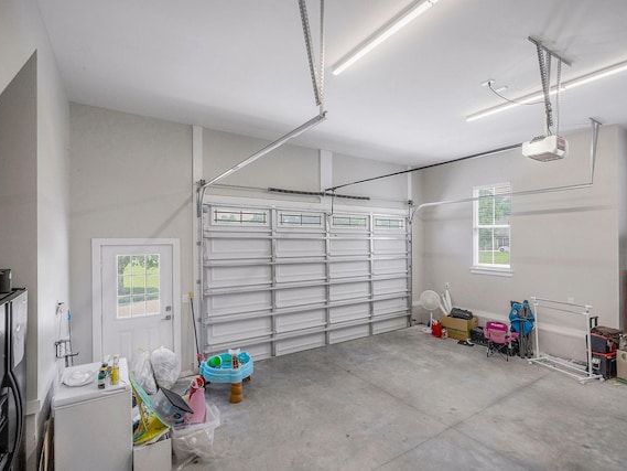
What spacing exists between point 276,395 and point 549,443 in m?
2.95

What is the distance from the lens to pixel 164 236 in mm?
4551

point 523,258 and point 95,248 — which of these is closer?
point 95,248

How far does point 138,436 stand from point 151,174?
3.16 metres

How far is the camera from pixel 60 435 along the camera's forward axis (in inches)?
95.6

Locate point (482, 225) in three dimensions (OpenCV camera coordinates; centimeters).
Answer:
(350, -20, 655)

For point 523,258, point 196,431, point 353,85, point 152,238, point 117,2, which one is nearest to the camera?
point 117,2

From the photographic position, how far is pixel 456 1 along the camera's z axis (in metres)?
2.26

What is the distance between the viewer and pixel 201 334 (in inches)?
189

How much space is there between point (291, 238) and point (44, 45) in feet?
12.7

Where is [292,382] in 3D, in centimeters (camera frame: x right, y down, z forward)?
(-29, 205, 447)

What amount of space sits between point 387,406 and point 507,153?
5066 millimetres

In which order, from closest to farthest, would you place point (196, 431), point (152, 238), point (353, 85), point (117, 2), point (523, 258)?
point (117, 2) → point (196, 431) → point (353, 85) → point (152, 238) → point (523, 258)

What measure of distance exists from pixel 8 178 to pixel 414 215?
6950mm

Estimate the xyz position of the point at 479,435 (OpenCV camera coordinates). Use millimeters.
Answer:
(1684, 2015, 3193)

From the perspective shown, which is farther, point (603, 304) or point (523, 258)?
point (523, 258)

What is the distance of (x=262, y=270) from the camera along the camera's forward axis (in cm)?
537

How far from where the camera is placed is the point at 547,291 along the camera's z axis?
544cm

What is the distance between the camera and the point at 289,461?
287 centimetres

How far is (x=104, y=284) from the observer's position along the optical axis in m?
4.15

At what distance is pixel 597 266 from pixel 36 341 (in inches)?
270

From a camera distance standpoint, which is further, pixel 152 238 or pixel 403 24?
pixel 152 238

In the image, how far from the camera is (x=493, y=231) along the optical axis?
6.36m
